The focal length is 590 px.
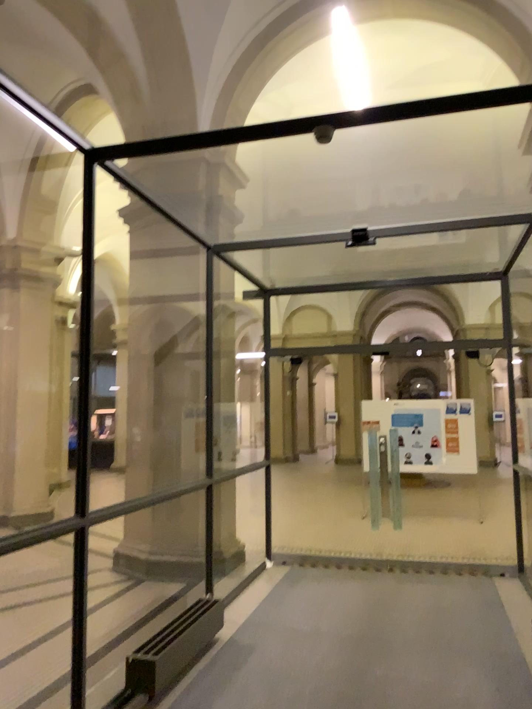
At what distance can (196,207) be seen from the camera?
4438 mm

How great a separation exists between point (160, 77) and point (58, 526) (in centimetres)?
222

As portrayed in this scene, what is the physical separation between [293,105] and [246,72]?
1.04 ft

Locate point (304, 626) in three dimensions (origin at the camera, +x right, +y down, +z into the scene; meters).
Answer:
(0.31, 2.20, 4.64)

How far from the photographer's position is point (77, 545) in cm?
312

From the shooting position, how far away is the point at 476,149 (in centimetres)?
348

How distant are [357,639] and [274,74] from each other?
153 inches

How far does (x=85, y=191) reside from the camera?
3.38 meters

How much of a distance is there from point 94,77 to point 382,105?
1.37 metres

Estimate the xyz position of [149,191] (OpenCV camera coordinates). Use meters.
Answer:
(-0.76, -1.02, 3.87)

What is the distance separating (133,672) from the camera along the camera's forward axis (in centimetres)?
342

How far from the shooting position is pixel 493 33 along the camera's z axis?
7.93 ft

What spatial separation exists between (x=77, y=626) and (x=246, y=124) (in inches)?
109

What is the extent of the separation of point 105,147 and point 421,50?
176 centimetres

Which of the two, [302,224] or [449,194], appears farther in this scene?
[302,224]

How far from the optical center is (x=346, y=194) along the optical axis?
394 cm

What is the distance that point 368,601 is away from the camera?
4965 mm

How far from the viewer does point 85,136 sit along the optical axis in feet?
10.6

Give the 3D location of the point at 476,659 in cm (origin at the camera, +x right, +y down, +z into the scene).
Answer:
(147, 216, 408)

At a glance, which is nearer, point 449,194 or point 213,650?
point 449,194
